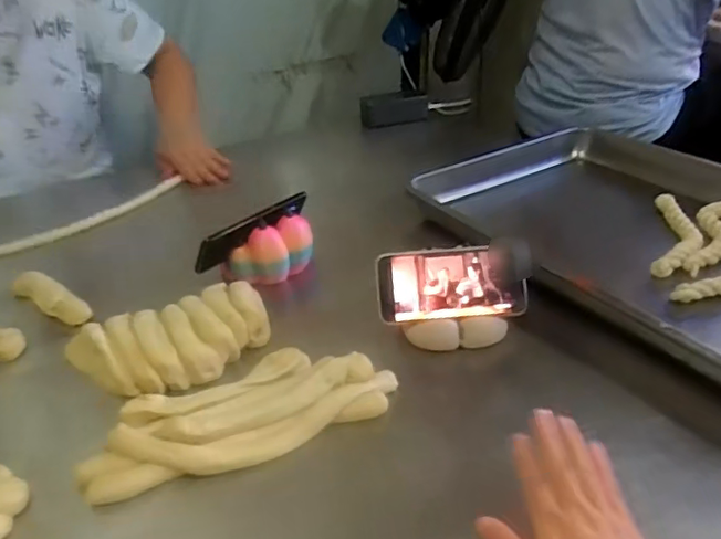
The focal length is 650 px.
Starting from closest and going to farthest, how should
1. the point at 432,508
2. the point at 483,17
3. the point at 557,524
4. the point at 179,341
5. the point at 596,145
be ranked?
the point at 557,524 < the point at 432,508 < the point at 179,341 < the point at 596,145 < the point at 483,17

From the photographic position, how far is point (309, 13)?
5.530 ft

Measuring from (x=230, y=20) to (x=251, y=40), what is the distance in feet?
0.24

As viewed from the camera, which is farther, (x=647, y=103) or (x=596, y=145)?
(x=647, y=103)

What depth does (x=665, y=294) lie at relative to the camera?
72.1cm

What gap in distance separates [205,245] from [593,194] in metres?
0.67

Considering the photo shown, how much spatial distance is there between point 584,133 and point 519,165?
0.12m

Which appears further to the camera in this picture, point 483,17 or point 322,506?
point 483,17

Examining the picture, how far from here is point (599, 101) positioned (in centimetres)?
130.9

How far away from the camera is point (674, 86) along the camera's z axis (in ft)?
4.28

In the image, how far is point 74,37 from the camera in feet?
3.78

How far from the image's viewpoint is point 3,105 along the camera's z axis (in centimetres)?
109.7

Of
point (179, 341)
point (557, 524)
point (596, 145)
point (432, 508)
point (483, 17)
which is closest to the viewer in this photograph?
point (557, 524)

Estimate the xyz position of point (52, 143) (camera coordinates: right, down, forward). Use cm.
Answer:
(-54.6, -22.4, 114.8)

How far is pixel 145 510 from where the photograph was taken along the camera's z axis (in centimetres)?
51.4

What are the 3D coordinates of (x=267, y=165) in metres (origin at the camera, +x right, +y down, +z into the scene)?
(-0.260, -0.291, 1.802)

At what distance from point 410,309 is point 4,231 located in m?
0.83

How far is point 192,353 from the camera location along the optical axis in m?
0.64

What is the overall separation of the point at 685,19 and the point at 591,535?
46.21 inches

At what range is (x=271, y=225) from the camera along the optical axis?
77.2 centimetres

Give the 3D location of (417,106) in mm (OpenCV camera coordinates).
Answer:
(112, -322, 1277)

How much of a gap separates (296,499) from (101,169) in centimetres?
94.4

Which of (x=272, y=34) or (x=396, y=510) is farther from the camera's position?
(x=272, y=34)
